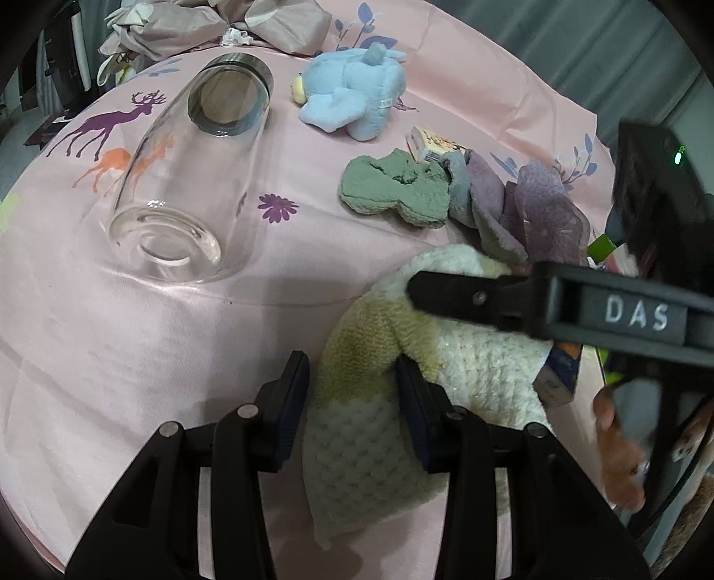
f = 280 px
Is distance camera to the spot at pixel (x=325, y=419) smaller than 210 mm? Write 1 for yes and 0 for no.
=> 1
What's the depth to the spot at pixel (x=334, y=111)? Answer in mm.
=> 186 mm
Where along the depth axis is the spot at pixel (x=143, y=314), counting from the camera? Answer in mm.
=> 97 mm
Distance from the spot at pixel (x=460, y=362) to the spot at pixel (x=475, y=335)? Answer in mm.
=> 14 mm
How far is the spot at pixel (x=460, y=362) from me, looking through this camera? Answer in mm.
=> 109 mm
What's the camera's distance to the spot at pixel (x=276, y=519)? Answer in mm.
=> 80 mm
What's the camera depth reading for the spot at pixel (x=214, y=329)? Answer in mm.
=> 110 mm
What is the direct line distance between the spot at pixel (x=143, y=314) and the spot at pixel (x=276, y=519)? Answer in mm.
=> 108 mm
